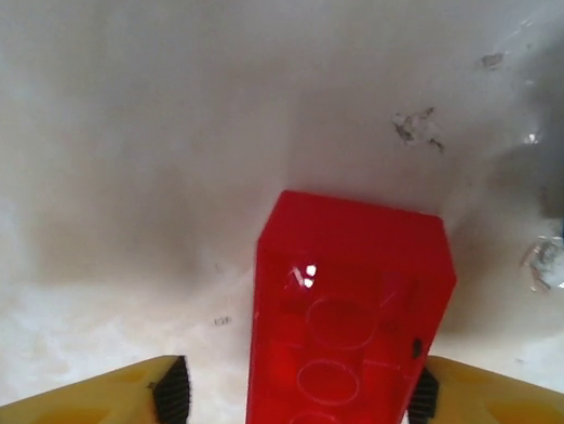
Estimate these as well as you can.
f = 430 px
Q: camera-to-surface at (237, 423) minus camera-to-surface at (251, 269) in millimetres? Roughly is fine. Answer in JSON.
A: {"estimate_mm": 31}
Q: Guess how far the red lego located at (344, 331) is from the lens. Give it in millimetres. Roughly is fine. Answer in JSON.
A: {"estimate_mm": 73}
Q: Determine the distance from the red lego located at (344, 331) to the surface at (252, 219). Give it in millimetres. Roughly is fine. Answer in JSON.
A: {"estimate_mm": 33}
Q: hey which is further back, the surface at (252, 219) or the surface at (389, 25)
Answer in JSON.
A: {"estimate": "surface at (252, 219)"}
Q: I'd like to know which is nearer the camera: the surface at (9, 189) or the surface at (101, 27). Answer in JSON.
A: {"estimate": "surface at (101, 27)"}
